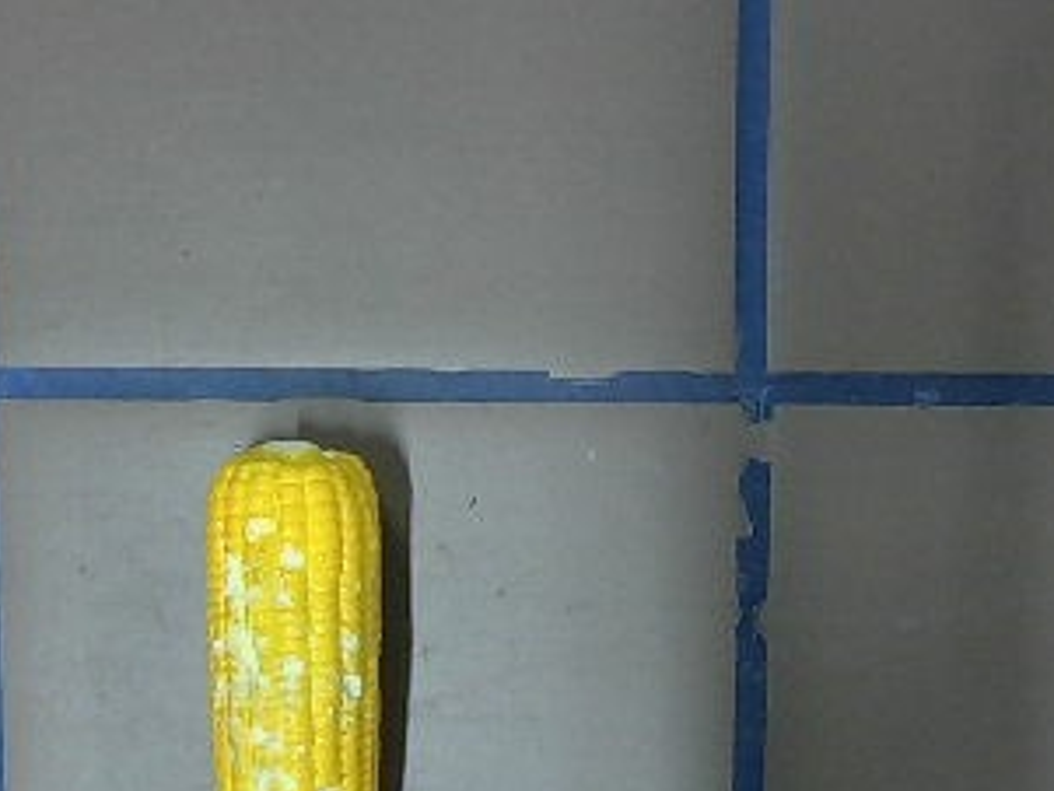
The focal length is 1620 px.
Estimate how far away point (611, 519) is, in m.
0.497
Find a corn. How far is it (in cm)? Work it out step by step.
Position in the image: (292, 502)
Edges: (216, 745), (377, 741)
Apparent span = √((377 − 216)² + (745 − 741)²) = 161 px
True span ≈ 4.7 cm
Distance from the camera = focal length × true span / apparent span = 1620 × 4.7 / 161 = 47.3 cm
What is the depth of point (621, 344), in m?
0.490
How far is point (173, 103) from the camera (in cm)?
48.2
